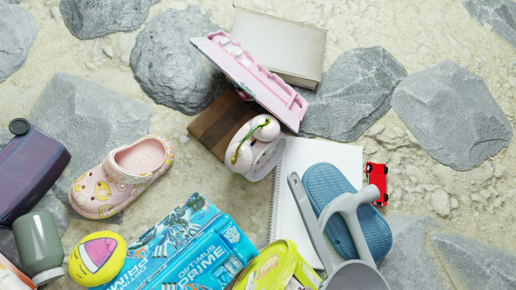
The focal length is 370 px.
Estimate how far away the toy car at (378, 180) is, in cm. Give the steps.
Edge pixels: (376, 163), (377, 205)
True size across the view ~ 8.2 cm
Apparent size = sqrt((377 - 376)**2 + (205 - 163)**2) = 42 px
Depth = focal length * true size / apparent size = 370 * 8.2 / 42 = 72.2 cm
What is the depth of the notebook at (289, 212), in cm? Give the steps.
Edge pixels: (315, 139), (315, 269)
True size across the view ~ 24.5 cm
Apparent size = 269 - 139 = 130 px
Depth = focal length * true size / apparent size = 370 * 24.5 / 130 = 69.7 cm
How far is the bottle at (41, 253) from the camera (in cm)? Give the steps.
Edge pixels: (29, 213), (49, 282)
True size across the view ~ 11.6 cm
Apparent size = sqrt((49 - 29)**2 + (282 - 213)**2) = 72 px
Depth = focal length * true size / apparent size = 370 * 11.6 / 72 = 59.6 cm
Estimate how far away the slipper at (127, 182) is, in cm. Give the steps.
Edge pixels: (77, 213), (167, 139)
True size across the view ~ 20.0 cm
Apparent size = sqrt((167 - 77)**2 + (213 - 139)**2) = 117 px
Depth = focal length * true size / apparent size = 370 * 20.0 / 117 = 63.2 cm
